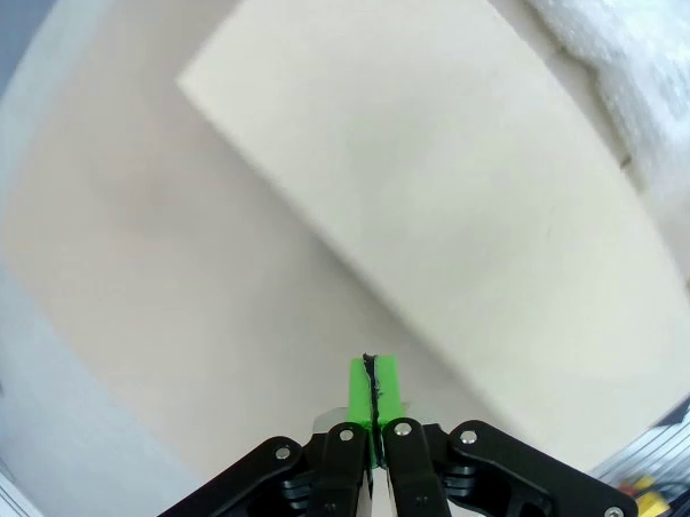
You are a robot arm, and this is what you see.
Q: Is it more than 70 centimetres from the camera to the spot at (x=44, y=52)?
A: No.
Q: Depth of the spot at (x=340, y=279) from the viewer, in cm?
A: 30.9 centimetres.
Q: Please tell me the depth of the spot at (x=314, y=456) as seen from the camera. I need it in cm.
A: 10.4 centimetres.
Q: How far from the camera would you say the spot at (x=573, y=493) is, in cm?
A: 7.4 centimetres.
